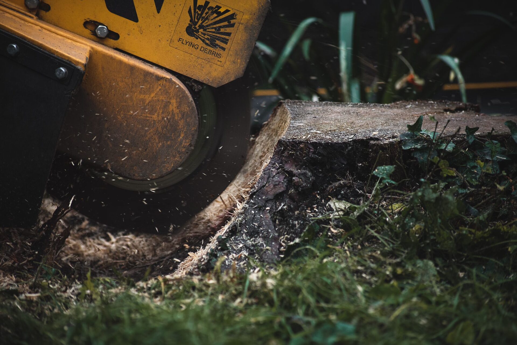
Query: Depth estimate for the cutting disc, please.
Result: The cutting disc sits about 88.9 centimeters away.
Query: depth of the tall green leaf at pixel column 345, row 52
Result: I'd estimate 125.4 centimeters.
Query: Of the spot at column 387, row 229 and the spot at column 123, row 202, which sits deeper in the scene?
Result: It's the spot at column 123, row 202.
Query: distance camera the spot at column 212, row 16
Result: Somewhere near 79.6 centimeters.
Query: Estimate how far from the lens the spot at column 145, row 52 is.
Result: Estimated at 79.4 centimeters.
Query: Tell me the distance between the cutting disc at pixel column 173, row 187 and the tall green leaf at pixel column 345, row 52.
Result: roughly 57.2 centimeters
